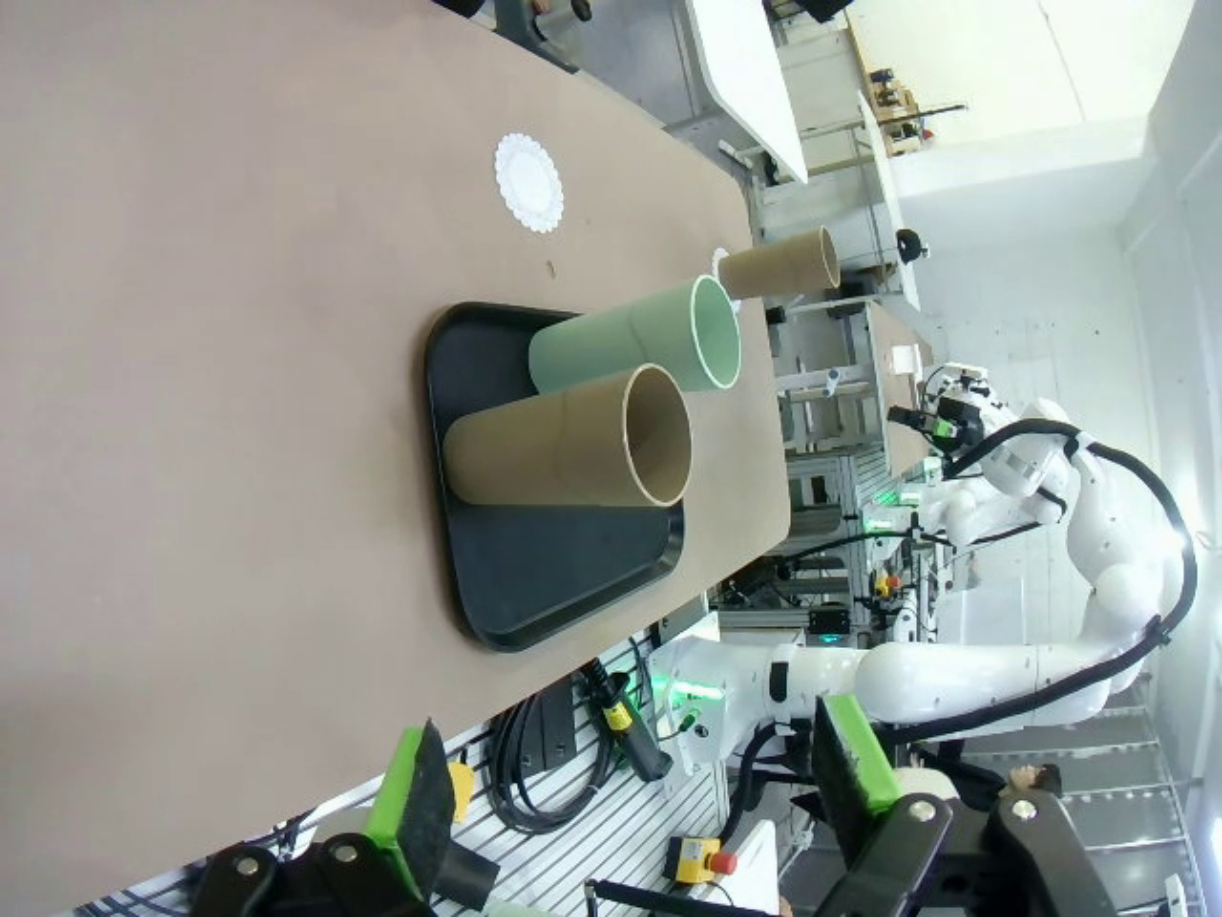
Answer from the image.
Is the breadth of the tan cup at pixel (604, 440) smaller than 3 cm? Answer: no
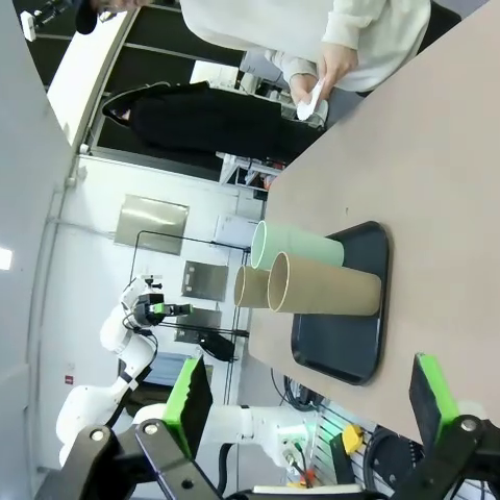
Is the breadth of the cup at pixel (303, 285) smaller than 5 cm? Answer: no
